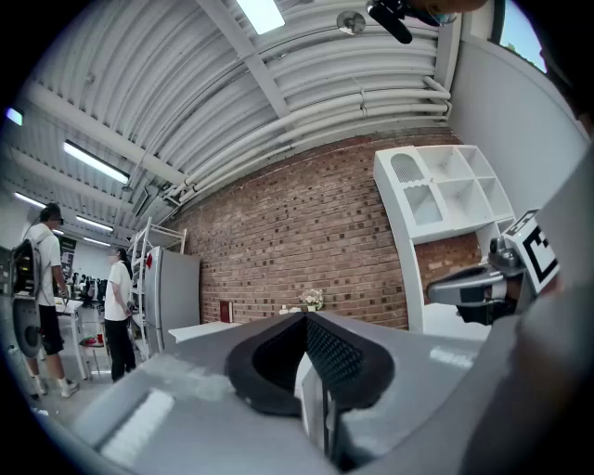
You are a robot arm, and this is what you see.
Camera distance of the spot at (401,332) in m?
0.06

Camera distance of the spot at (277,289) in m?
1.17

Camera distance of the spot at (290,151) in m?
1.50

Camera distance of the spot at (293,204) in m?
1.31

Camera distance of the spot at (297,237) in m?
1.22

Camera distance of the spot at (223,247) in m?
1.54

Tell me how far into the scene the spot at (355,192) sits, measured from the camera. Answer in m.
1.12

